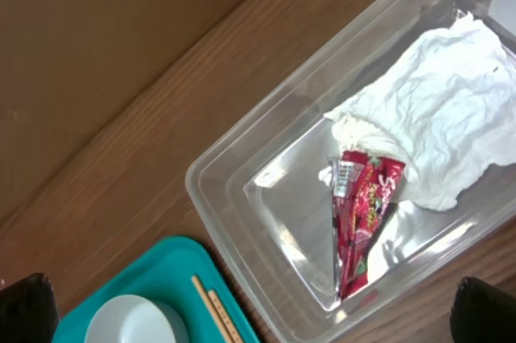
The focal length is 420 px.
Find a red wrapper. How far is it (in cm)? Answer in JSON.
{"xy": [367, 180], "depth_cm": 36.3}
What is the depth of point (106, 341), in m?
0.47
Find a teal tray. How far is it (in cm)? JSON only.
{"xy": [155, 279], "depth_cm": 48.8}
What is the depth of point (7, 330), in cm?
7.7
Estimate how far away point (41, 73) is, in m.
0.44
